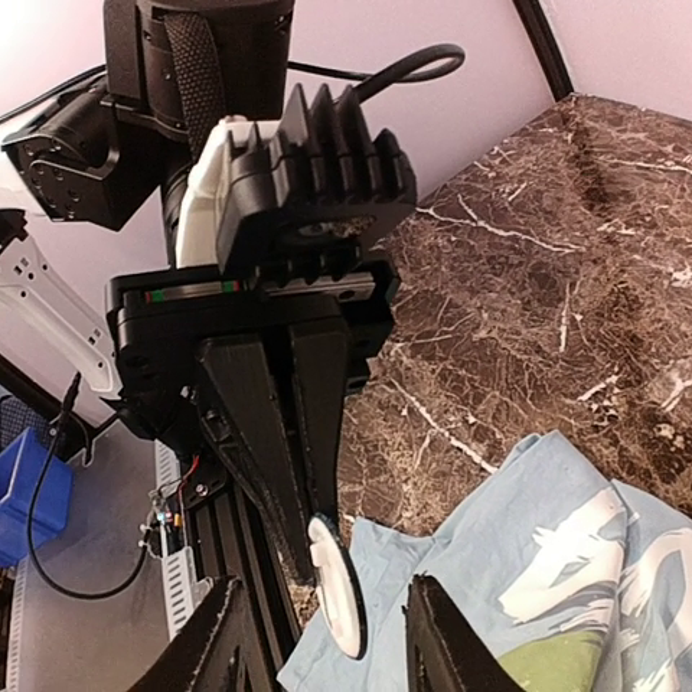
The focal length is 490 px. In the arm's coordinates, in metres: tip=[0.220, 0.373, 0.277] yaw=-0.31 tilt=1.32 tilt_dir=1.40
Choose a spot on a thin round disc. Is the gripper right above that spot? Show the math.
Thin round disc: pixel (338, 584)
Spot straight below the gripper: below the image
Error right in the image ~ -0.014 m
Error up in the image ~ 0.014 m
Image right, in the arm's axes = (cos(yaw), sin(yaw)) = (cos(-0.31), sin(-0.31)) = (0.952, -0.305)
Image up, in the arm's axes = (-sin(yaw), cos(yaw)) = (0.305, 0.952)
Move = error right * image right + error up * image up = -0.014 * (0.952, -0.305) + 0.014 * (0.305, 0.952) = (-0.009, 0.018) m
Goal = tip + move = (0.220, 0.373) + (-0.009, 0.018) = (0.211, 0.391) m
Distance to move = sqrt((-0.009)**2 + 0.018**2) = 0.02012 m
Lined up (within 0.02 m)? 0.02012 >= 0.02, so no
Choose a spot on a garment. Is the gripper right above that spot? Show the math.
Garment: pixel (588, 584)
Spot straight below the gripper: below the image
Error right in the image ~ 0.052 m
Error up in the image ~ 0.044 m
Image right, in the arm's axes = (cos(yaw), sin(yaw)) = (cos(-0.31), sin(-0.31)) = (0.952, -0.305)
Image up, in the arm's axes = (-sin(yaw), cos(yaw)) = (0.305, 0.952)
Move = error right * image right + error up * image up = 0.052 * (0.952, -0.305) + 0.044 * (0.305, 0.952) = (0.063, 0.026) m
Goal = tip + move = (0.220, 0.373) + (0.063, 0.026) = (0.283, 0.399) m
Distance to move = sqrt(0.063**2 + 0.026**2) = 0.068 m
Lined up (within 0.02 m)? 0.068 >= 0.02, so no
